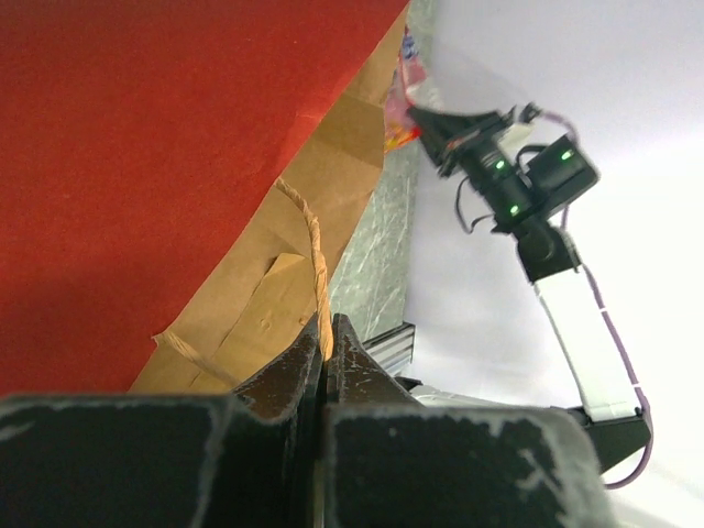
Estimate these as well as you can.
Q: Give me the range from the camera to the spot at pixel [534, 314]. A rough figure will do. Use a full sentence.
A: The camera is separated from the spot at pixel [534, 314] by 82 centimetres.
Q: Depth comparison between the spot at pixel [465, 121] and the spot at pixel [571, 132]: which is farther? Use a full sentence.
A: From the camera's viewpoint, the farther of the spot at pixel [465, 121] and the spot at pixel [571, 132] is the spot at pixel [571, 132].
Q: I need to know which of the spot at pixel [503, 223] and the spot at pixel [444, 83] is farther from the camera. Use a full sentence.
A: As for the spot at pixel [503, 223] and the spot at pixel [444, 83], the farther away is the spot at pixel [444, 83].
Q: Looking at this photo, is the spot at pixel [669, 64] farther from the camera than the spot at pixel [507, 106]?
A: no
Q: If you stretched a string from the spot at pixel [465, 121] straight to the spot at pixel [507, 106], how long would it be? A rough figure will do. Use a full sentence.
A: The estimated distance from the spot at pixel [507, 106] to the spot at pixel [465, 121] is 29 centimetres.
